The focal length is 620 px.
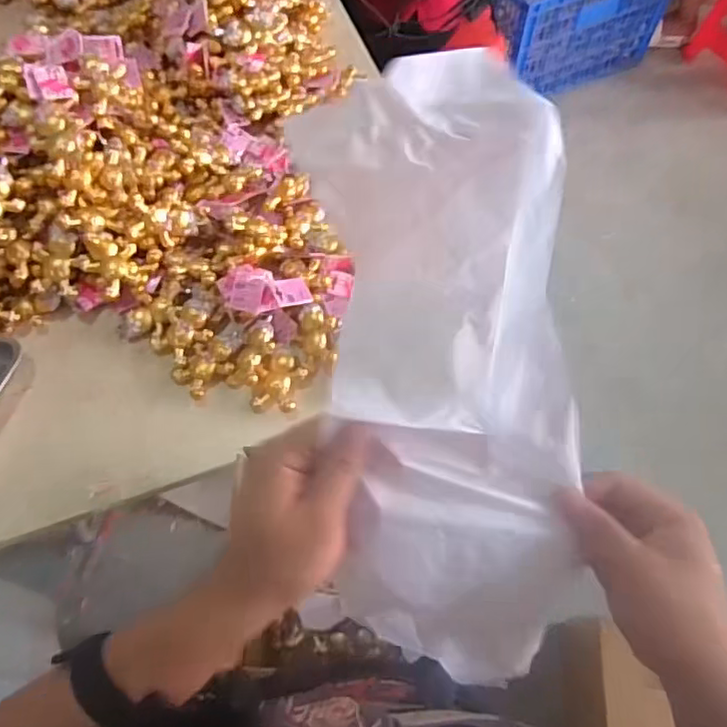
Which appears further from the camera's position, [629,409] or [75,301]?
[629,409]

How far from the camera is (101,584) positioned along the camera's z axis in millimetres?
1505

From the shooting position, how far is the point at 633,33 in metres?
2.097

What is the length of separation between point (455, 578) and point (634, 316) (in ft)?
6.089

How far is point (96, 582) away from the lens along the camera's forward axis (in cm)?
150.1

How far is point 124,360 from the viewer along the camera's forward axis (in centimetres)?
96.2

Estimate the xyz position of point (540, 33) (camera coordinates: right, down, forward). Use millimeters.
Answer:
(541, -1009, 1905)

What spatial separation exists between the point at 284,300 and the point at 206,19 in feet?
1.898

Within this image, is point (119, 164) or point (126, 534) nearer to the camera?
point (119, 164)

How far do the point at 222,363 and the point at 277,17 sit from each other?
0.682 meters

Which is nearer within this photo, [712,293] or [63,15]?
[63,15]

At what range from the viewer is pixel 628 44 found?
6.992 ft

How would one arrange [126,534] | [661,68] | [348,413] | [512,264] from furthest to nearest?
[661,68]
[126,534]
[512,264]
[348,413]

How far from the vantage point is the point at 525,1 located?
5.966ft

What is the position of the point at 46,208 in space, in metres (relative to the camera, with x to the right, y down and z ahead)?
(-0.483, -0.236, 0.944)

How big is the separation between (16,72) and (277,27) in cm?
46.1

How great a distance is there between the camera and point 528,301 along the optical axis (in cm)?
36.2

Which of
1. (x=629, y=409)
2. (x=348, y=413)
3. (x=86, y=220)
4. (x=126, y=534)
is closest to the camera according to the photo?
(x=348, y=413)

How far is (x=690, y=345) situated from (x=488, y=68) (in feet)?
5.942

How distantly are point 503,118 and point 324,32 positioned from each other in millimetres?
993

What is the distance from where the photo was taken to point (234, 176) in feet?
3.422

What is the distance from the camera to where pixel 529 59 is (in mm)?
1977

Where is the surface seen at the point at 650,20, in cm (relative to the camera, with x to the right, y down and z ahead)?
(95.6, -114.3, 207.8)
